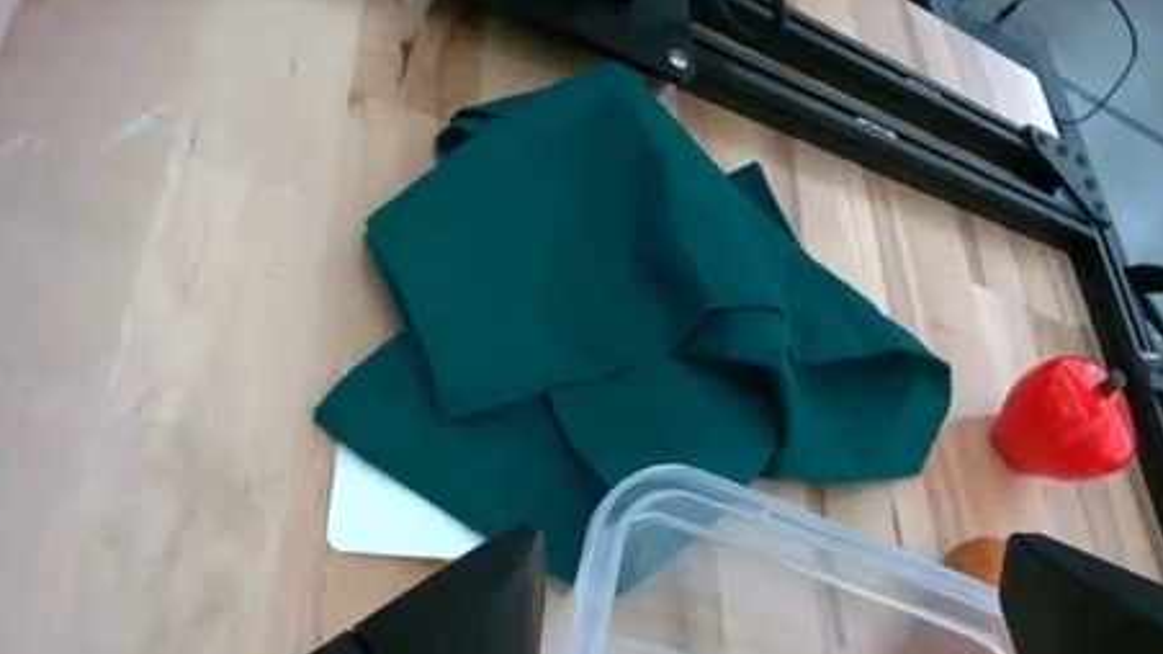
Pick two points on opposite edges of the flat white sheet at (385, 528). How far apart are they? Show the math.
Real size ≈ 2.1 cm
Edge pixels: (369, 554), (410, 492)
Size in pixels = √((410 - 369)² + (554 - 492)²) = 74 px
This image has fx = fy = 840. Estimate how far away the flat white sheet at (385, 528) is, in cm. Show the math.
Distance from the camera = focal length × real size / size in pixels = 840 × 2.1 / 74 = 23.8 cm
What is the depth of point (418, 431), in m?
0.249
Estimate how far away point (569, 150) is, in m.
0.304
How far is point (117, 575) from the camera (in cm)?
19.9
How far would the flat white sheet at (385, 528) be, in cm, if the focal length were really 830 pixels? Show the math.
Distance from the camera = focal length × real size / size in pixels = 830 × 2.1 / 74 = 23.6 cm
